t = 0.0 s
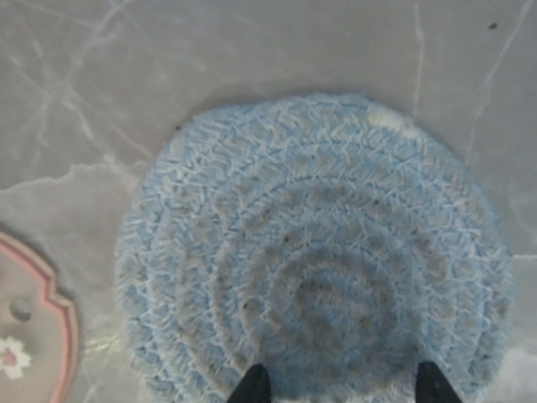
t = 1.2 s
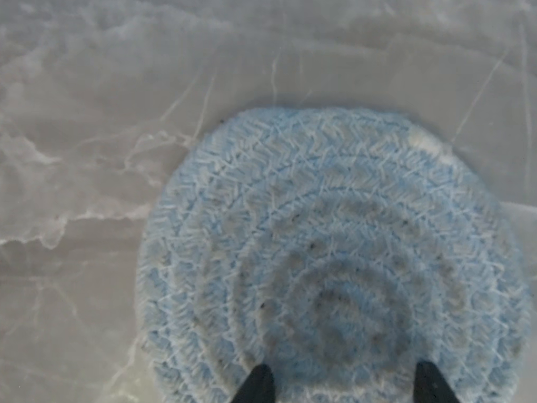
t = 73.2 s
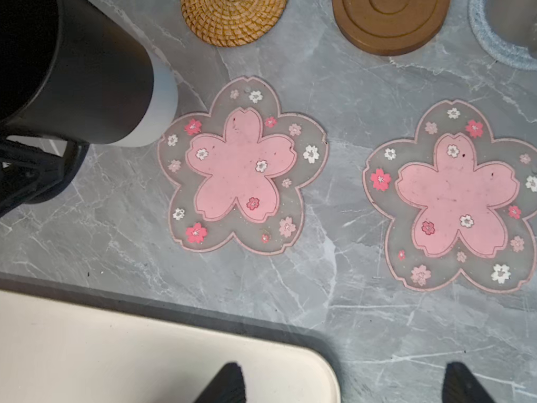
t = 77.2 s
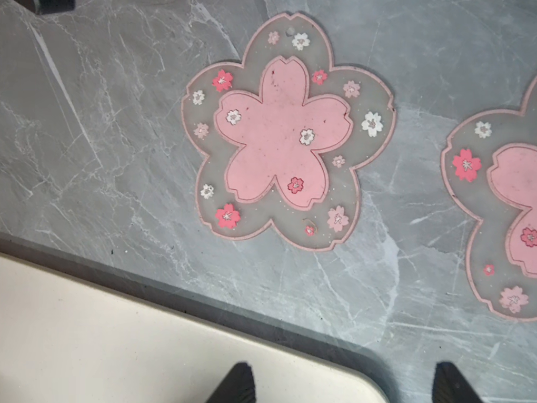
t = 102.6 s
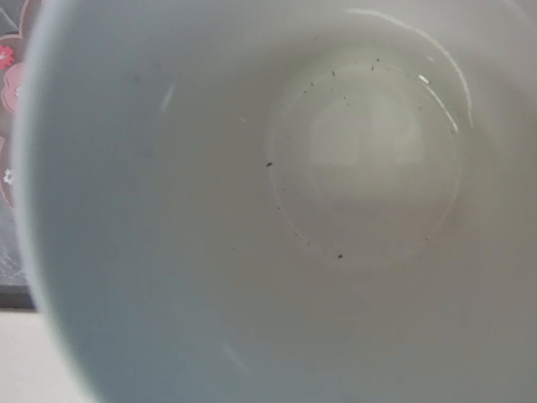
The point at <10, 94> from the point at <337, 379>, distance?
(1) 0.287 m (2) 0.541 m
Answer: 1
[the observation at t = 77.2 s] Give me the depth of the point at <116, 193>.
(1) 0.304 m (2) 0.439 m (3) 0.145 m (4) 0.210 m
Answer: 1
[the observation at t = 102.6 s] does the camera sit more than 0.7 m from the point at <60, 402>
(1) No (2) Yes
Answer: 1
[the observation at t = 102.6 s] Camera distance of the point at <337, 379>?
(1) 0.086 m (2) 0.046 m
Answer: 1
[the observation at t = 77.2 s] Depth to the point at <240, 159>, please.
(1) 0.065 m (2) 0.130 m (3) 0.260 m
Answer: 3
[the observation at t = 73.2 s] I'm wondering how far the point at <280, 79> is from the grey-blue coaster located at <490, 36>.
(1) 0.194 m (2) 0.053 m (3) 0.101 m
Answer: 1
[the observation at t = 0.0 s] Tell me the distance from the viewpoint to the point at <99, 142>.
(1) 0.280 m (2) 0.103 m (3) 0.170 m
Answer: 2
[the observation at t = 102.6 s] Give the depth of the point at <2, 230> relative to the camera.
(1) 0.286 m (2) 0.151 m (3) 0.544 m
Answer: 1
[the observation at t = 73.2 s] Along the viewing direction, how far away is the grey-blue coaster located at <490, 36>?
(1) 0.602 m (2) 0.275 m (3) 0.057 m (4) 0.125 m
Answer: 2
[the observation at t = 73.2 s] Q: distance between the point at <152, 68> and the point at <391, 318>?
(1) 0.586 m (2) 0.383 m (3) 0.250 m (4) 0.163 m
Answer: 3
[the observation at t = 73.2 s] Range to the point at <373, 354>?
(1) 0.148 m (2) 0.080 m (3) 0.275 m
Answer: 3
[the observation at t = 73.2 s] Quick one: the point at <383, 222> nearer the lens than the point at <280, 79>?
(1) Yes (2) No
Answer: 1
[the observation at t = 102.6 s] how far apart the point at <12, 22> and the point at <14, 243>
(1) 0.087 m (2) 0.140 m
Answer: 2
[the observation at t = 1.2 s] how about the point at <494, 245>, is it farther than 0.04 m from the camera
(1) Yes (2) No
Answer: 1
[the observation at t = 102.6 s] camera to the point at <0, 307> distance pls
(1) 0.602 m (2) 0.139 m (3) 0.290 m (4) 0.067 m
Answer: 3
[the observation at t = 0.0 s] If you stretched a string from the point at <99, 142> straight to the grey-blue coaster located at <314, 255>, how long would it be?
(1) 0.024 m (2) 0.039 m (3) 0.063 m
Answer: 3
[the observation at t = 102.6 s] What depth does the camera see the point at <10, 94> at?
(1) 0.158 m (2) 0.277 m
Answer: 2
